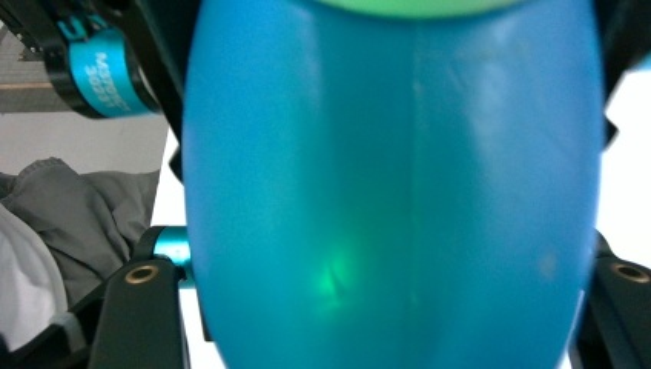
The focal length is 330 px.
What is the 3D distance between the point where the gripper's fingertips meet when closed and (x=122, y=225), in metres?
0.338

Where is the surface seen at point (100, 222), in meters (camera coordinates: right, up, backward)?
(-0.242, -0.041, -0.357)

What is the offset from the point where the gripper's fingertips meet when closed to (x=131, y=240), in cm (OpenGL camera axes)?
(-21.5, -5.4, -24.2)

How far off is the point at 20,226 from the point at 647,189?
59.2 cm

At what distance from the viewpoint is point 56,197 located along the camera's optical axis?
345 mm

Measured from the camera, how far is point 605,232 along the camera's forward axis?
0.283 metres

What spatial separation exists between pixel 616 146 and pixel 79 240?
545 millimetres

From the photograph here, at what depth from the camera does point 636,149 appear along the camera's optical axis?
31.9 cm

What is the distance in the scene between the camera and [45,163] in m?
0.349

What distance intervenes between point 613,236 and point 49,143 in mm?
1374

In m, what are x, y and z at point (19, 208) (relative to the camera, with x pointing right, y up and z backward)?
(-0.310, -0.025, -0.336)

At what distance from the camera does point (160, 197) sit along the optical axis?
0.324 metres

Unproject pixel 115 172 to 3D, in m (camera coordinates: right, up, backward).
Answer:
(-0.245, 0.013, -0.390)

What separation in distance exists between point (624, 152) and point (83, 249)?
0.545 m

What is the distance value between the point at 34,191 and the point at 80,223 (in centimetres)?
5.6

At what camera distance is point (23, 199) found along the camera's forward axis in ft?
1.109

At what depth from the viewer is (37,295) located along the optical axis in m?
0.297

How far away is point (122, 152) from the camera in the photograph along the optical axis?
101.9cm

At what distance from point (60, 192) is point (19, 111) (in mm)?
1128

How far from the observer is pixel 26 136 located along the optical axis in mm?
1077
